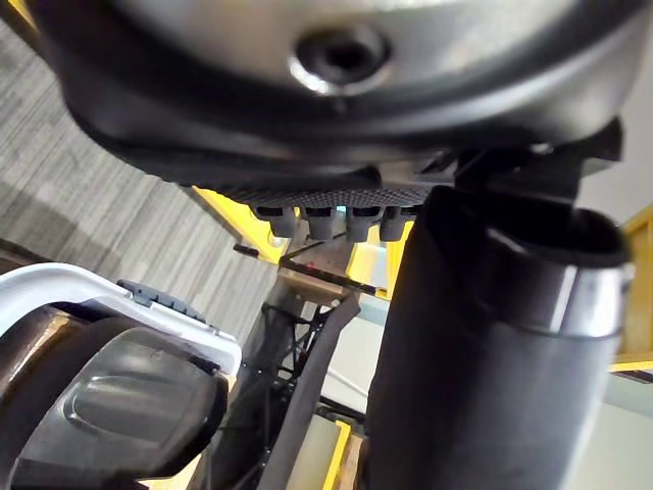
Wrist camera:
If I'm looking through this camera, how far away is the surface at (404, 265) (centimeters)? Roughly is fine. Roughly 6 cm.
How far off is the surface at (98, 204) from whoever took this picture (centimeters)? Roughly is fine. Approximately 75 cm.
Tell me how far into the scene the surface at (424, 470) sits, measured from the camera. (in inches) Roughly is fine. Approximately 2 in.
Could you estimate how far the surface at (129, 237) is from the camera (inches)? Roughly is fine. That's 34 in.
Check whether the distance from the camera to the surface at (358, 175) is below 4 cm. nope
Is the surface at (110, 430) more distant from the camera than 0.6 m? nope
